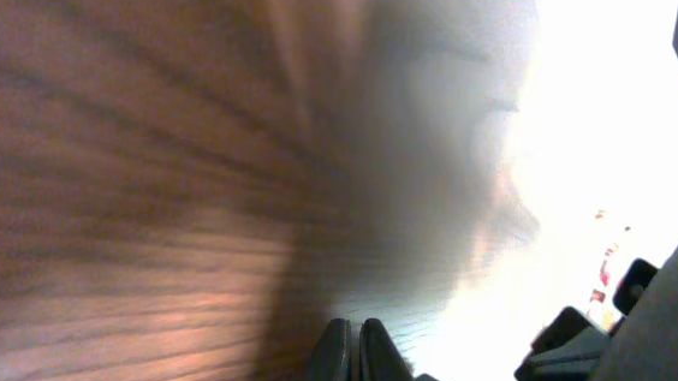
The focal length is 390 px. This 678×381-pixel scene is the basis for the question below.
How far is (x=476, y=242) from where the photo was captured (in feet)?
0.993

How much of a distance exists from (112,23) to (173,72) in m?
0.015

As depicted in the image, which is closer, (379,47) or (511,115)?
(379,47)

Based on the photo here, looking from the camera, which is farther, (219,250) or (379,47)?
(379,47)

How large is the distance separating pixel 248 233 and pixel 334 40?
6.5cm

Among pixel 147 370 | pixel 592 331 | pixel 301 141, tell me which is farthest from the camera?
pixel 592 331

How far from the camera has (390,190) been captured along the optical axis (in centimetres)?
17.5

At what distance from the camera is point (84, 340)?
89mm

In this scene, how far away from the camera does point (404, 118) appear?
16.8 cm

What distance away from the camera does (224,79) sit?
97 mm

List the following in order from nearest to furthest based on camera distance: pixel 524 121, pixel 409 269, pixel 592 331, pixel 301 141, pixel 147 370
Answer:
pixel 147 370 < pixel 301 141 < pixel 409 269 < pixel 592 331 < pixel 524 121

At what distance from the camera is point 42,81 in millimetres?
70

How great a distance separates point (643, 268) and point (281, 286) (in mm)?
243

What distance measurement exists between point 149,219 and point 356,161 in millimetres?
79

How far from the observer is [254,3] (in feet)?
0.320

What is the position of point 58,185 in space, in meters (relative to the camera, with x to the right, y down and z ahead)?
(-0.054, -0.001, 0.077)

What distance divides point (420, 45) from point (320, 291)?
108 millimetres

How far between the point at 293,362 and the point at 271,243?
5.9 centimetres

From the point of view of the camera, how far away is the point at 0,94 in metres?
0.067

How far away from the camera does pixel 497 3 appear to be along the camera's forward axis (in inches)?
8.14

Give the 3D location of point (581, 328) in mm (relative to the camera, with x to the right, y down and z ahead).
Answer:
(171, 98, 265)

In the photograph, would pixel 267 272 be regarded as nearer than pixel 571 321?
Yes

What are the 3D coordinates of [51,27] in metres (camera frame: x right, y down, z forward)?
(-0.050, -0.028, 0.069)
